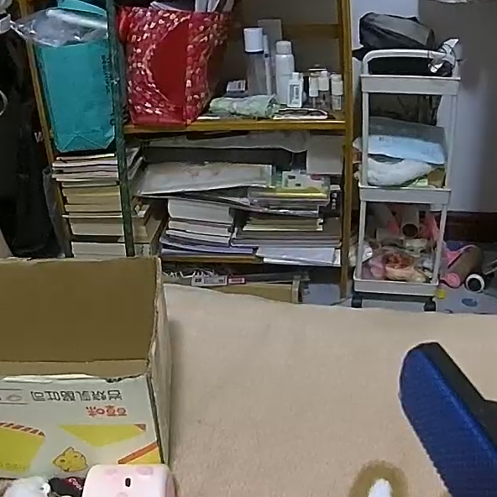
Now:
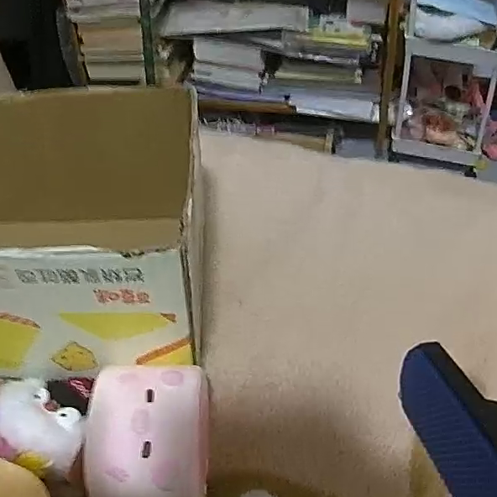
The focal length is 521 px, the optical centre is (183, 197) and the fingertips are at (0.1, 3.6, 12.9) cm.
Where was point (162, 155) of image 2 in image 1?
[132, 310]
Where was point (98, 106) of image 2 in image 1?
[83, 271]
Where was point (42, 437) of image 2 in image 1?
out of view
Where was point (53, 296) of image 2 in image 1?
[55, 411]
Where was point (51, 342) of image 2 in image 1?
[53, 448]
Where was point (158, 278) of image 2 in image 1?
[131, 397]
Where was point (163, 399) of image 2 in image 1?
[138, 485]
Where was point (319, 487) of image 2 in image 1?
out of view
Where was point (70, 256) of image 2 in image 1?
[69, 381]
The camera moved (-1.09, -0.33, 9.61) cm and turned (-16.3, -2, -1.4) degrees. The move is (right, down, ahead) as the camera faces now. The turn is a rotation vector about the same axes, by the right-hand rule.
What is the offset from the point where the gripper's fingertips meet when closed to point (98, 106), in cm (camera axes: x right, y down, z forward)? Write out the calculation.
Match in image 1: (83, 271)
Lens distortion: too large to triangulate
Depth ≈ 33.0 cm
Right of the camera ≈ -5.5 cm
Down from the camera ≈ -5.9 cm
Offset = (right, down, depth) - fingertips = (-5.5, -5.9, 33.0) - (0.1, 3.6, 12.9) = (-5.6, -9.5, 20.1) cm
If I closed now, would that point be between the fingertips? no
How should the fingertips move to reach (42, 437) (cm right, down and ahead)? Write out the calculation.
Match in image 1: out of view, so can't triangulate
Depth ≈ 22.7 cm
Right of the camera ≈ -6.8 cm
Down from the camera ≈ 11.7 cm
Offset = (right, down, depth) - fingertips = (-6.8, 11.7, 22.7) - (0.1, 3.6, 12.9) = (-6.9, 8.1, 9.8) cm
If I closed now, would that point be between the fingertips? no
